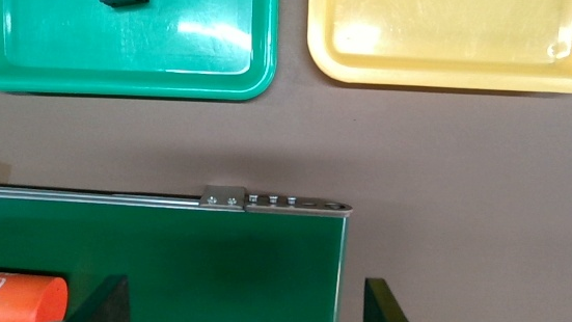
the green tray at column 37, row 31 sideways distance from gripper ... 192 mm to the left
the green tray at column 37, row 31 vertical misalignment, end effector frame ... 133 mm up
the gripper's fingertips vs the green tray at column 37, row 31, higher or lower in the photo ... lower
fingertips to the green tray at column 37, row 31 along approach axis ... 196 mm
